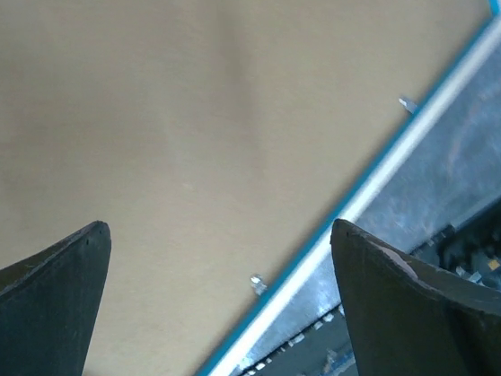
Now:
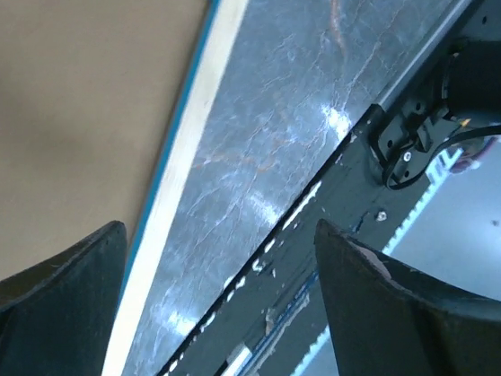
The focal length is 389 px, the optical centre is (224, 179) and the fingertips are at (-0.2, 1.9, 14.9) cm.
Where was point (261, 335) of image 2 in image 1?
[320, 372]
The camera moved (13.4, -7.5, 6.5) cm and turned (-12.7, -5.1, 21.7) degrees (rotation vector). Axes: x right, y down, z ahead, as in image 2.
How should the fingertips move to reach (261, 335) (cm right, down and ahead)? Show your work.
Match in image 1: (320, 372)
Lens distortion: small
Corrected for the turn = (320, 372) rotated by (12.7, 5.1, -21.7) degrees = (396, 228)
Shift in x = 396 - 261 = 135 px
Pixels from centre = 396 - 224 = 172 px
Depth = (focal length × move right - pixels from centre × move ahead) / shift = (389 × 13.4 - 172 × 6.5) / 135 = (5212.6 - 1118) / 135 = 4094.6 / 135 = 30.3 cm
Right of the camera = (x - centre x) × depth / focal length = (261 - 224) × 30.3 / 389 = 2.9 cm
Down from the camera = (y - centre y) × depth / focal length = (335 - 179) × 30.3 / 389 = 12.2 cm
Offset = (right, down, depth) - fingertips = (2.9, 12.2, 30.3) - (-0.2, 1.9, 14.9) = (3.1, 10.3, 15.4) cm
If I closed now, would that point be between the fingertips? no
